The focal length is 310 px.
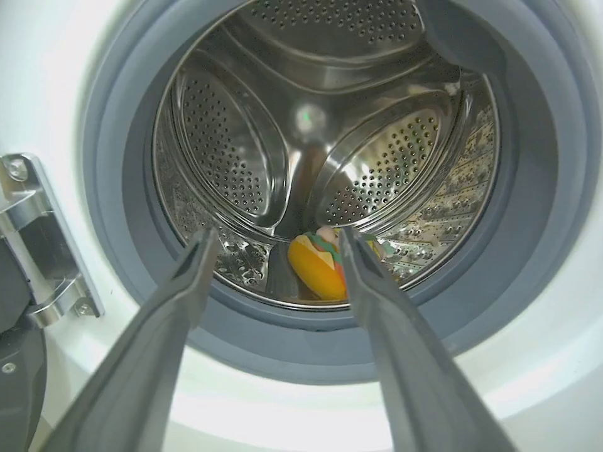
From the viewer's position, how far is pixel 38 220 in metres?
0.203

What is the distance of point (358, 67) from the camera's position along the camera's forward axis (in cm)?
51.2

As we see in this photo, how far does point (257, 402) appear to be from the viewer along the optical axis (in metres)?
0.316

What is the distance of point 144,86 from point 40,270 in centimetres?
17.3

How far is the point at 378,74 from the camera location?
517 millimetres

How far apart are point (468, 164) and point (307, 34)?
1.104ft

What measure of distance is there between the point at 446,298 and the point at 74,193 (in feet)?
1.038

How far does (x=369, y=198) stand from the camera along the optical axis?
25.12 inches

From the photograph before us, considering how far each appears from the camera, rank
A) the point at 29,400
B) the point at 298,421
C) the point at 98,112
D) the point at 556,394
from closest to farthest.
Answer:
the point at 98,112 < the point at 29,400 < the point at 556,394 < the point at 298,421

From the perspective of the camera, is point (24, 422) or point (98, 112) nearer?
point (98, 112)

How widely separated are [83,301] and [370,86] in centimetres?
51.4

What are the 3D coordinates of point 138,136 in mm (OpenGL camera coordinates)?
(-109, 60, -196)

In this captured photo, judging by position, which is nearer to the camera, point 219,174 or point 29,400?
point 29,400

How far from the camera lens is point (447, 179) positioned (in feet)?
1.842

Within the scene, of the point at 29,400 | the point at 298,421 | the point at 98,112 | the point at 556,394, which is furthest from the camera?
the point at 298,421

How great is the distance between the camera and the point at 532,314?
0.819 feet

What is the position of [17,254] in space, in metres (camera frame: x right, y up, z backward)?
(-0.204, -0.021, -0.204)

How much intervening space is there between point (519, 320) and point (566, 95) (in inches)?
6.91

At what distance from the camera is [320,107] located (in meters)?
0.549

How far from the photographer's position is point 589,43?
6.17 inches

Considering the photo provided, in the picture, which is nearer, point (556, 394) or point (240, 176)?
point (556, 394)

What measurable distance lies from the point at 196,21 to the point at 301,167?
45.8 cm

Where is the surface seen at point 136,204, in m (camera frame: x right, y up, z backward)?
(-0.128, 0.017, -0.229)
